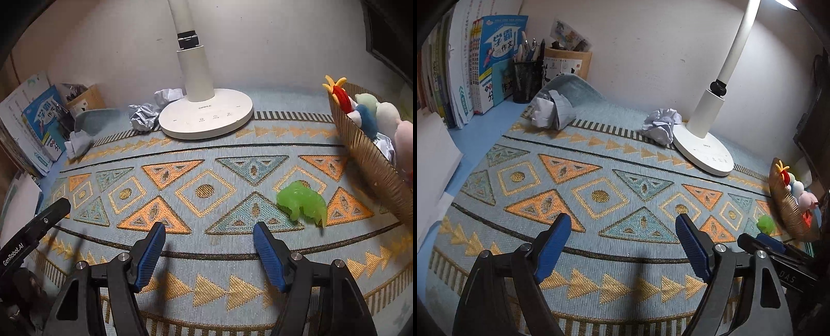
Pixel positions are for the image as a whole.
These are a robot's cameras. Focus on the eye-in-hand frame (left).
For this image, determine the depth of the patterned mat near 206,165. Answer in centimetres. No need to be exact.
18 cm or so.
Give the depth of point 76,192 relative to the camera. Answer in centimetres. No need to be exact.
20 cm.
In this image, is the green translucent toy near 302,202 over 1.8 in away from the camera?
Yes.
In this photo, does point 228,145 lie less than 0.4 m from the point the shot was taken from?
Yes.
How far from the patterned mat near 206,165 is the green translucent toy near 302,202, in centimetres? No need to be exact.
roughly 11 cm
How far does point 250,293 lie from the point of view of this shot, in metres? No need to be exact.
Roughly 0.10 m.
